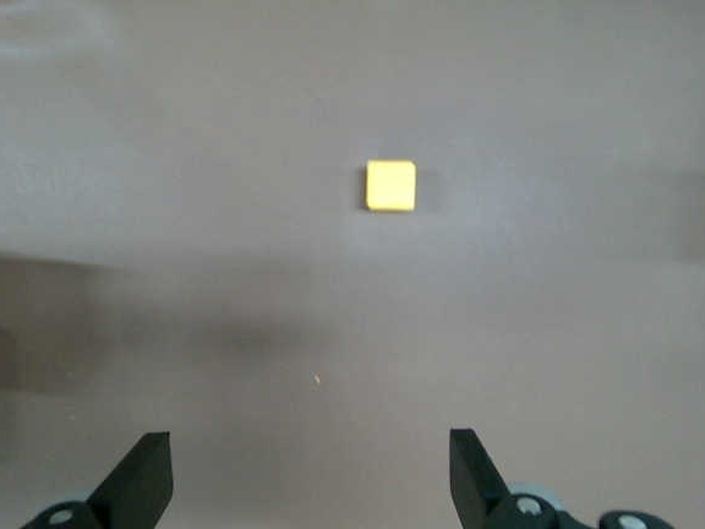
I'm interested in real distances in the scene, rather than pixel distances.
| point [627, 243] distance from point [444, 32] | 33 centimetres |
| estimated depth of point [111, 26] | 56 centimetres |
| point [340, 21] z distance from camera | 55 centimetres |
| farther target (point [86, 501], point [627, 243]) | point [627, 243] |
